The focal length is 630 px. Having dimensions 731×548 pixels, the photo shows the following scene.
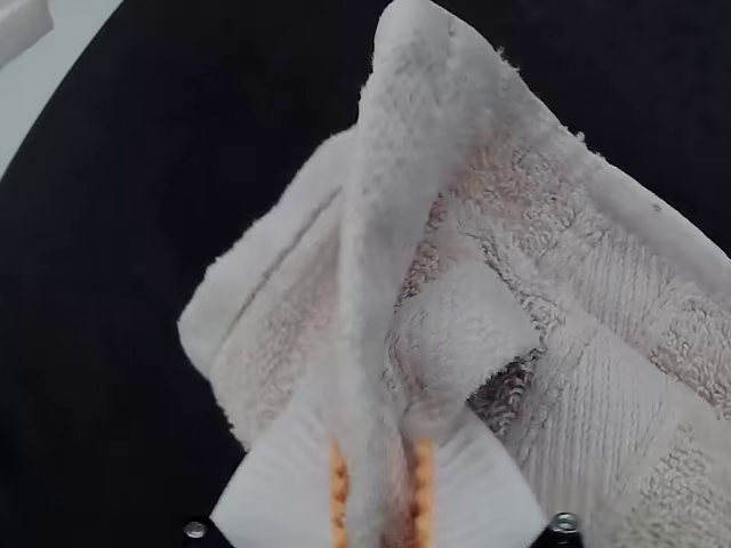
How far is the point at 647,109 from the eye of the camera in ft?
0.582

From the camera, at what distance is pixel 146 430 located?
0.206 m

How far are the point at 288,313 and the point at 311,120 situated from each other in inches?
3.16

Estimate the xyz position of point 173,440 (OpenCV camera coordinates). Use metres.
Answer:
(-0.068, 0.052, 0.199)

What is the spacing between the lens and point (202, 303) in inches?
6.87

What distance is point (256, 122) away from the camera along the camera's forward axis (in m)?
0.227

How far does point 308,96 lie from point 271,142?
22mm

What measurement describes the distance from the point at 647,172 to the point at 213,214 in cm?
15.0

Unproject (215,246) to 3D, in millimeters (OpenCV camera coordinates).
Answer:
(-56, -15, 216)

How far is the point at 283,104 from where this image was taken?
0.223 metres

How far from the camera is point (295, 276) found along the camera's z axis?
0.543 feet

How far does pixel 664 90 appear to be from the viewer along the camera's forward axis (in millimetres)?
177

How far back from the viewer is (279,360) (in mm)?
167

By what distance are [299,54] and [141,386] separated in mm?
140

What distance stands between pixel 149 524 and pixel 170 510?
0.52 inches

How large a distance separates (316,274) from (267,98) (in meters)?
0.097

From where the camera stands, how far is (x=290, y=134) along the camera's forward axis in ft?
0.707

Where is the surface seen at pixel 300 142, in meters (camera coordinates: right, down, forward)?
(-0.025, -0.050, 0.212)
